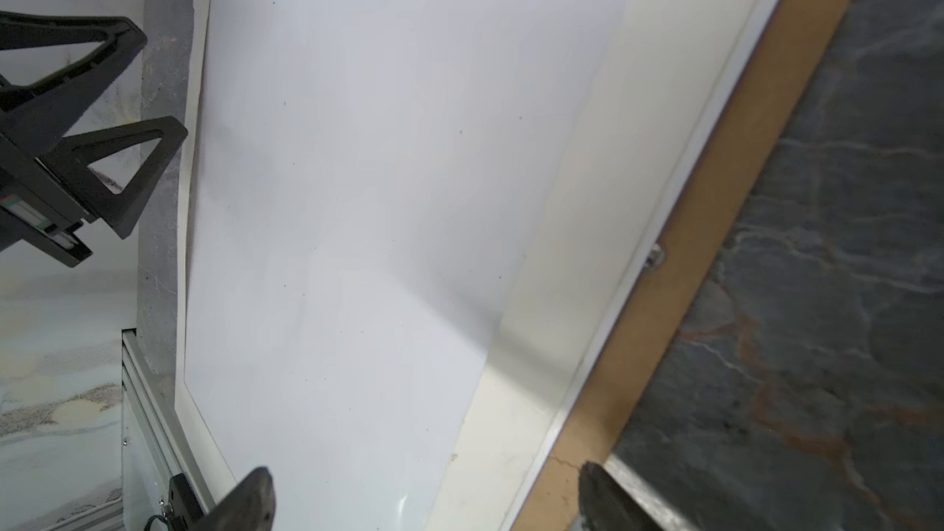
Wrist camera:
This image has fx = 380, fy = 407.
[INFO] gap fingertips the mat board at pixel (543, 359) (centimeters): 5
